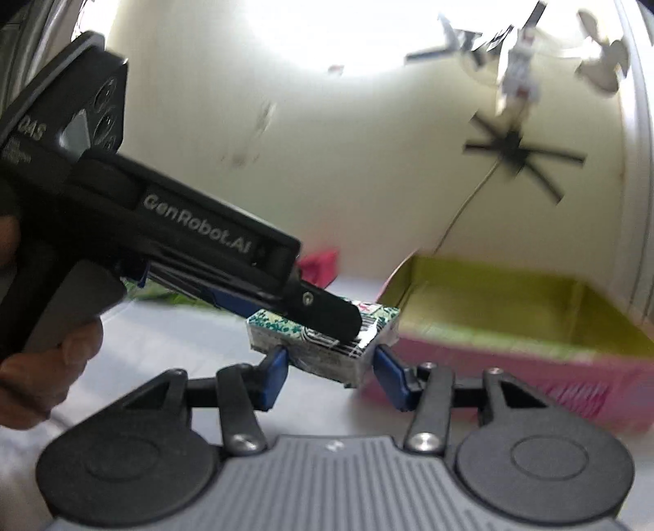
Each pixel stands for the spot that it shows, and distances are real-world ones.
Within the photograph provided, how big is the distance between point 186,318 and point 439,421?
347 millimetres

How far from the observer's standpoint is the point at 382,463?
0.165 feet

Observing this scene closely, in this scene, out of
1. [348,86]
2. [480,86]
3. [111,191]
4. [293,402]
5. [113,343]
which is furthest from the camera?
[348,86]

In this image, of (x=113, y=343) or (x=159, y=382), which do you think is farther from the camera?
(x=113, y=343)

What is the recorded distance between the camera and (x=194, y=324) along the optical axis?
1.079 ft

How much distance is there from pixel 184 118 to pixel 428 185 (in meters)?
0.516

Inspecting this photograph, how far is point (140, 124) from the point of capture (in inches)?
21.99

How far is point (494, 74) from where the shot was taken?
357 millimetres

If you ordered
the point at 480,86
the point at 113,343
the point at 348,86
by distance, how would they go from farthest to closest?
the point at 348,86, the point at 480,86, the point at 113,343

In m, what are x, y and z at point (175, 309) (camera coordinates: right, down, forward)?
(-0.211, 0.037, 0.366)

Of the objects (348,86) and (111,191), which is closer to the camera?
(111,191)

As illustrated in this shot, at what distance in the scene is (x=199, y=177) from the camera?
1.837 feet

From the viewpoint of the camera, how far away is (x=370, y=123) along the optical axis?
44.5 centimetres

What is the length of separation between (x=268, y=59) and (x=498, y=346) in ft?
1.903

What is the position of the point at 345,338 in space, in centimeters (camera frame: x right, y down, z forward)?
(0.5, 2.4, 12.7)

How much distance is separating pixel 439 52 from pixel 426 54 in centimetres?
2.2

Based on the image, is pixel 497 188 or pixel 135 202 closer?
pixel 135 202

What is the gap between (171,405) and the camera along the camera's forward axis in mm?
68

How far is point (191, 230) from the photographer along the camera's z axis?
0.247ft

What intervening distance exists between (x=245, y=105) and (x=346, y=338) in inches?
21.11

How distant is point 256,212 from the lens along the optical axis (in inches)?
21.67

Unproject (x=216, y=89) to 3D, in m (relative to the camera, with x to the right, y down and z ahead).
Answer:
(-0.237, -0.388, 0.489)

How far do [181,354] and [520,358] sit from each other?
0.289 meters
